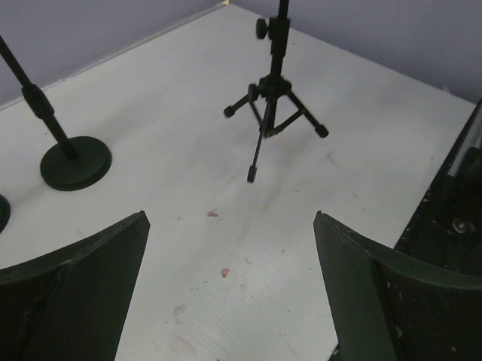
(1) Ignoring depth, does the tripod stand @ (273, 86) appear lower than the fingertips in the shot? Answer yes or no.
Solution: no
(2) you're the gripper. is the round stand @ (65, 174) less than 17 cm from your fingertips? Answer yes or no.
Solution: no
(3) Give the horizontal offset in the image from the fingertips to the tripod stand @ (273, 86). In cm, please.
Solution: 4.5 right
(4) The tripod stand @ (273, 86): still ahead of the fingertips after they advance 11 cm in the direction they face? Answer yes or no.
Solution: yes
